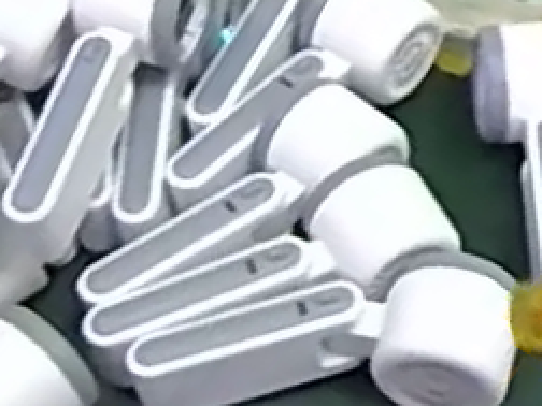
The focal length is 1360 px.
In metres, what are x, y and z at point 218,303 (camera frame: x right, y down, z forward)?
(-0.023, 0.044, 0.596)

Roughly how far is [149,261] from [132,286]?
15mm

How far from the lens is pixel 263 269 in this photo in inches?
23.62

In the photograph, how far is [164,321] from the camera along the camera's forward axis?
595mm

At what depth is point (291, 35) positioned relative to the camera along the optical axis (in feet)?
2.285

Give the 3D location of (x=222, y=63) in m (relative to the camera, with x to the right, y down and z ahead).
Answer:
(-0.024, -0.070, 0.684)

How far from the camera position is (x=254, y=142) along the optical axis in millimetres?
649

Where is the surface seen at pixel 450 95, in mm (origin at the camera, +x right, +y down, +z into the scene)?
(95, -57, 718)

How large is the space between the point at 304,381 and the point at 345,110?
0.428ft

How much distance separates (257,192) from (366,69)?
0.331 ft

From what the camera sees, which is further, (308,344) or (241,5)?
(241,5)

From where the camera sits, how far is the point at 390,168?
61.7 centimetres

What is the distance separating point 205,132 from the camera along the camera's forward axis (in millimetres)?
669

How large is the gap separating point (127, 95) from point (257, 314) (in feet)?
0.426

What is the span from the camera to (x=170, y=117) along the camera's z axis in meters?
0.675

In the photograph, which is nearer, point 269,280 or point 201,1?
point 269,280

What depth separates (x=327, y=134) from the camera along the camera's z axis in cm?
63.9

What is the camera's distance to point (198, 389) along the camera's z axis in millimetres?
603

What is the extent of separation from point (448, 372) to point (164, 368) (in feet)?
0.400

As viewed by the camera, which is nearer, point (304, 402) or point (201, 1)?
point (304, 402)

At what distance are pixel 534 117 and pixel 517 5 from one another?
0.401 feet
